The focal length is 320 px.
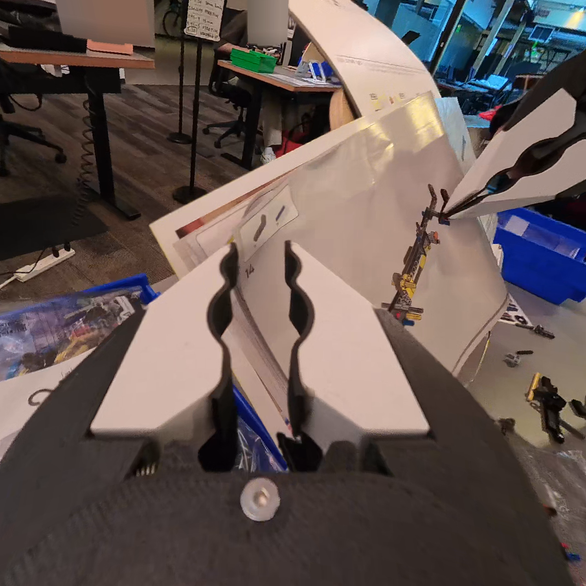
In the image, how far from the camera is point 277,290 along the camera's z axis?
6.92 inches

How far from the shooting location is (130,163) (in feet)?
7.387

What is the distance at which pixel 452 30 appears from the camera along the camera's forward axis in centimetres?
433.0

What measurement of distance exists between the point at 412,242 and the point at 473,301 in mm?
80

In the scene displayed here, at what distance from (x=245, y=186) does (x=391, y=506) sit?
16.4cm

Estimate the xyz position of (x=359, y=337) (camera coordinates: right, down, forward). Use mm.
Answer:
(17, 12, 87)

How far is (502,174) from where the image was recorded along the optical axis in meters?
0.266

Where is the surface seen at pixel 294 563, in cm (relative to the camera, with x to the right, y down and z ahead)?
(0.0, 3.6, 4.5)

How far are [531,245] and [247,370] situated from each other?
72.5 centimetres

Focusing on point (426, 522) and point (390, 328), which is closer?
point (426, 522)

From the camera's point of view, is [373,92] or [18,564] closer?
[18,564]

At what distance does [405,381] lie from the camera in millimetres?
76

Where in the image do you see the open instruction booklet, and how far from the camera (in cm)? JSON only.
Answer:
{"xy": [354, 228], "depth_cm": 19.8}

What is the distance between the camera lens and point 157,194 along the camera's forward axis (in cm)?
200.9

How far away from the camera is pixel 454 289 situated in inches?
9.88

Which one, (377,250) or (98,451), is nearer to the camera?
(98,451)

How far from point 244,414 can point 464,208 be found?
0.233m

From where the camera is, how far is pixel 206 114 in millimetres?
3683
